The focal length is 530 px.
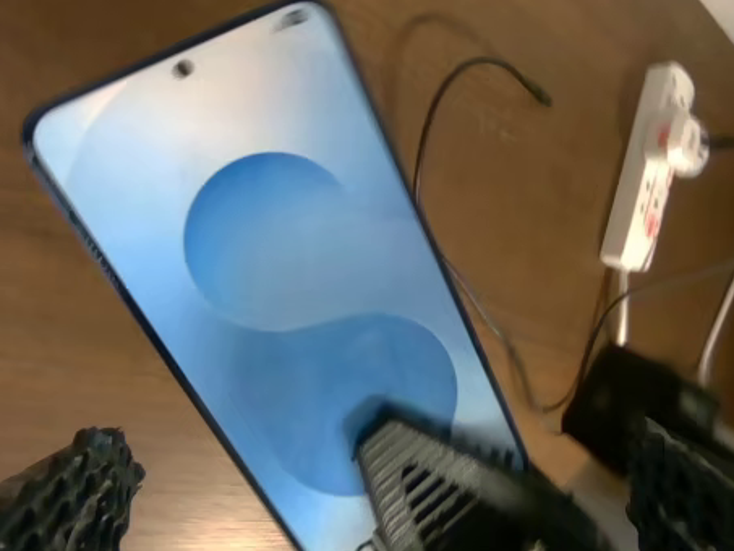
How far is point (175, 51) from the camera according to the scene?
0.116 meters

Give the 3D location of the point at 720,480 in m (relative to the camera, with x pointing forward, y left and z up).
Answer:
(0.070, -0.049, -0.028)

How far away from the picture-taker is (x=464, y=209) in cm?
41.4

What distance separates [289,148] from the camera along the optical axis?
126 millimetres

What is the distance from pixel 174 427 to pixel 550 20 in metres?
0.425

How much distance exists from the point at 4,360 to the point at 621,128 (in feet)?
1.741

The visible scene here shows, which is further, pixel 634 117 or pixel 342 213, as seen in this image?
pixel 634 117

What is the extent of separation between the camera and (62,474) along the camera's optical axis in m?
0.077

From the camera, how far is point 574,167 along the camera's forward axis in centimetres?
47.9

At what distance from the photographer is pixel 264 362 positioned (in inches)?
5.37

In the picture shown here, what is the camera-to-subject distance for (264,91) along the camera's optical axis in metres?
0.121

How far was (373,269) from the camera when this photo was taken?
0.138 m

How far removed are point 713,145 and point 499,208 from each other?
0.368m

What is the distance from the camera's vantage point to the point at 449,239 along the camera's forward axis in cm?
41.0

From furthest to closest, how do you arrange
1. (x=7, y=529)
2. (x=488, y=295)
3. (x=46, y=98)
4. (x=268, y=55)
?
(x=488, y=295) > (x=46, y=98) > (x=268, y=55) > (x=7, y=529)

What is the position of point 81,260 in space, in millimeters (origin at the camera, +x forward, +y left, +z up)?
(278, 148, 8)

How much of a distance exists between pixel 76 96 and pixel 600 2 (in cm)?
49.6

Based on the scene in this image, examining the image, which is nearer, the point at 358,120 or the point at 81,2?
the point at 358,120

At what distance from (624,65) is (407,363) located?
48.4 centimetres

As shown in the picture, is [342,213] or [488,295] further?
[488,295]

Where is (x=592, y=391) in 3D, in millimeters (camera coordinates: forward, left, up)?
(192, -84, -43)

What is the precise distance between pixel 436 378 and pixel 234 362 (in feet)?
0.185

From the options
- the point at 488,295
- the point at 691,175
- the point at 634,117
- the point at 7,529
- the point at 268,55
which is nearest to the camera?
the point at 7,529
